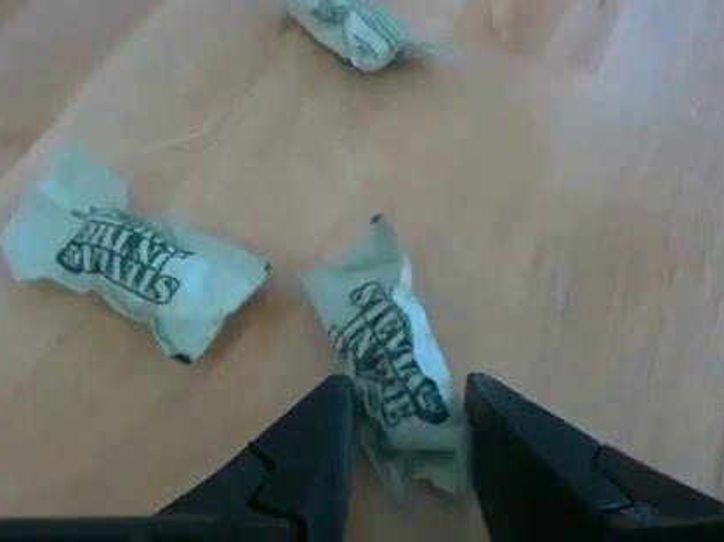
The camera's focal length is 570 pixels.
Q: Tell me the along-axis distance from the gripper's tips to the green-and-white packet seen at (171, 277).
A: Something like 0.015m.
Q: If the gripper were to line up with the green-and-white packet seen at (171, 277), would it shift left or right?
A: Left!
